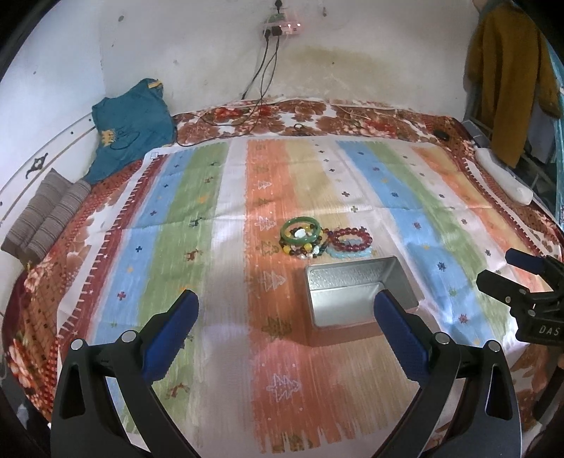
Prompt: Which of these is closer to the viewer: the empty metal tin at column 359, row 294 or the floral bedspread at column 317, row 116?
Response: empty metal tin

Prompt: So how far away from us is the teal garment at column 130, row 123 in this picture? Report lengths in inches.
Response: 26.8

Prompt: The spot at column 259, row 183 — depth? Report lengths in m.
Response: 0.525

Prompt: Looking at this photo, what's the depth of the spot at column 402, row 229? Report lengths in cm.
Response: 41.7

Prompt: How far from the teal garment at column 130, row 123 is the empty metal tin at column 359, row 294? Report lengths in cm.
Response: 105.0

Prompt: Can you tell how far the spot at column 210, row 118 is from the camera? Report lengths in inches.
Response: 33.2

